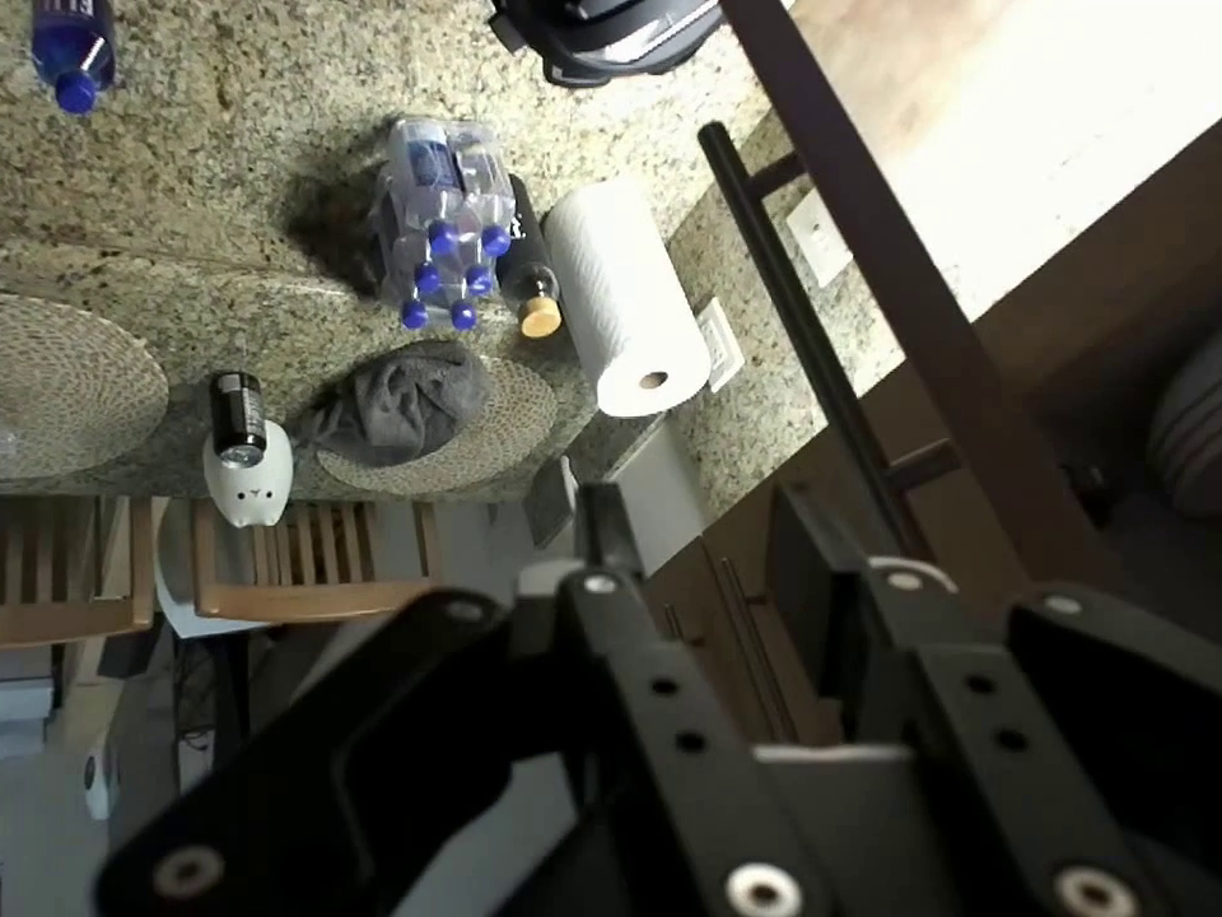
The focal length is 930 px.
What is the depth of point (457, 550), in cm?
200.8
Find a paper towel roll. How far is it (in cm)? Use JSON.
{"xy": [638, 339], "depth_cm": 111.3}
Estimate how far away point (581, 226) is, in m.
1.210
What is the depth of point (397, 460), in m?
1.379
